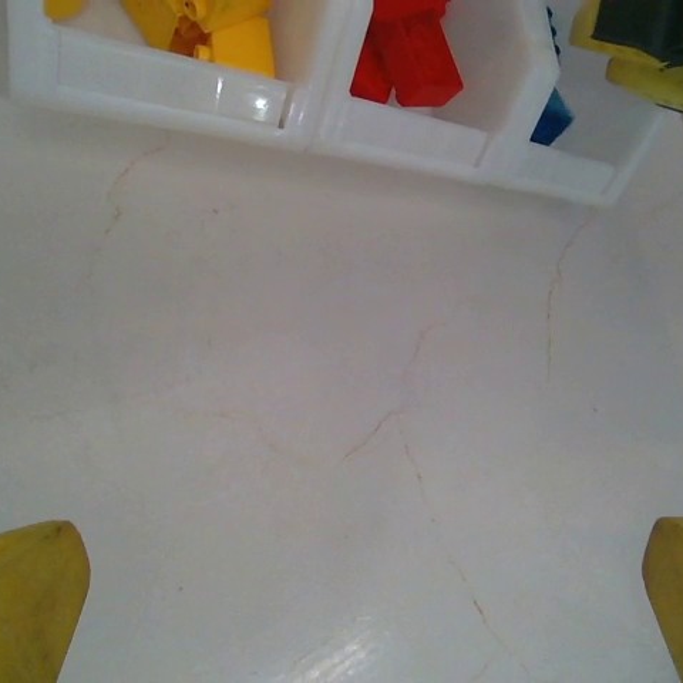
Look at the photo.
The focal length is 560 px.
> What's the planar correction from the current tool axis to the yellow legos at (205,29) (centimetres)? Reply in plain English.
The lateral and vertical move bringing the gripper in line with the yellow legos at (205,29) is 6.7cm to the left and 8.9cm up.
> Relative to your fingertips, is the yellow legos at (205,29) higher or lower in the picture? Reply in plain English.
In the picture, the yellow legos at (205,29) appears higher than the fingertips.
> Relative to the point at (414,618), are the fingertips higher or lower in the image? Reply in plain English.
In the image, the fingertips appear higher than the point at (414,618).
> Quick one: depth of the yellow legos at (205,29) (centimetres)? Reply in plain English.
The depth of the yellow legos at (205,29) is 23.7cm.
